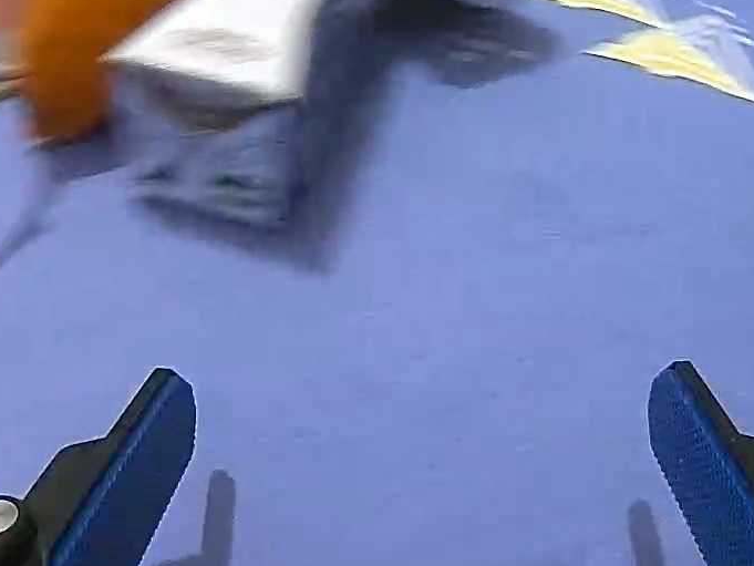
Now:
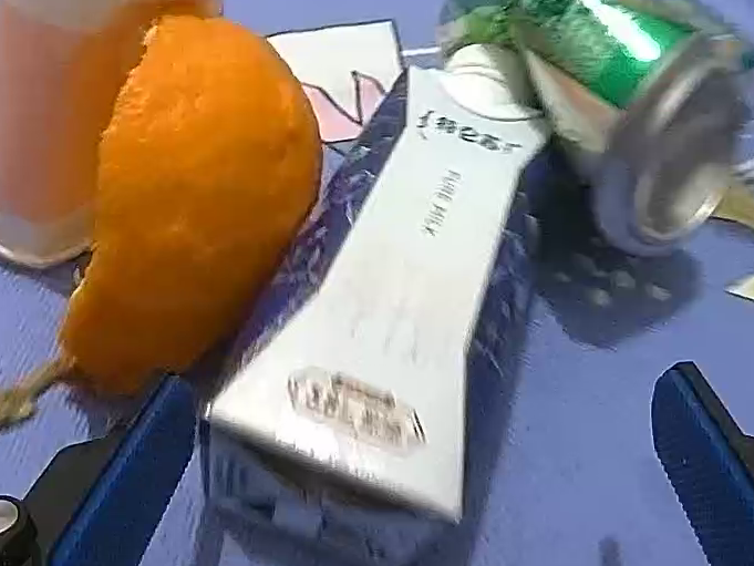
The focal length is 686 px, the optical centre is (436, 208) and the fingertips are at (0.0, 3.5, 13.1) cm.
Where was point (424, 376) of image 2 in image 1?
[268, 26]
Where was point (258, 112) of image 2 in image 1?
out of view
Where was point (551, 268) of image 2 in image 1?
[417, 38]
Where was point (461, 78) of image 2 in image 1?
out of view
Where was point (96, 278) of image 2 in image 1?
[44, 28]
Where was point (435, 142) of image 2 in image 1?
out of view
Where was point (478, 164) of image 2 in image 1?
out of view
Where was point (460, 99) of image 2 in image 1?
out of view
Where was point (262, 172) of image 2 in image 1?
out of view
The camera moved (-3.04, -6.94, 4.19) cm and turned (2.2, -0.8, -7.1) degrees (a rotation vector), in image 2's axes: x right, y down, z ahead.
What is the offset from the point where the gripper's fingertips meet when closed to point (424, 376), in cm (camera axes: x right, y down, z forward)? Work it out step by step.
In image 1: (268, 26)
Lens distortion: small
Corrected for the turn = (268, 26) rotated by (-2.2, 0.8, 7.1) degrees = (302, 36)
Parallax in y = 36 - 376 = -340 px
Pixels from centre = 36 - 208 = -172 px
Depth = (focal length * move down - pixels from centre * move ahead) / parallax = (686 * (-6.94) - (-172) * 4.19) / (-340) = (-4760.84 - (-720.68)) / (-340) = -4040.16 / (-340) = 11.9 cm
Right of the camera = (x - centre x) * depth / focal length = (424 - 436) * 11.9 / 686 = -0.2 cm
Down from the camera = (y - centre y) * depth / focal length = (376 - 208) * 11.9 / 686 = 2.9 cm
Offset = (right, down, depth) - fingertips = (-0.2, 2.9, 11.9) - (0.0, 3.5, 13.1) = (-0.2, -0.6, -1.2) cm
If I closed now, would that point be between the fingertips? yes
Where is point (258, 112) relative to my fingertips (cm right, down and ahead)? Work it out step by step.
In image 1: out of view, so can't triangulate
Depth by eye ~ 13.2 cm
Right of the camera = (x - centre x) * depth / focal length = (258 - 436) * 13.2 / 686 = -3.4 cm
Down from the camera = (y - centre y) * depth / focal length = (112 - 208) * 13.2 / 686 = -1.8 cm
Offset = (right, down, depth) - fingertips = (-3.4, -1.8, 13.2) - (0.0, 3.5, 13.1) = (-3.4, -5.3, 0.1) cm
If I closed now, would that point be between the fingertips? no
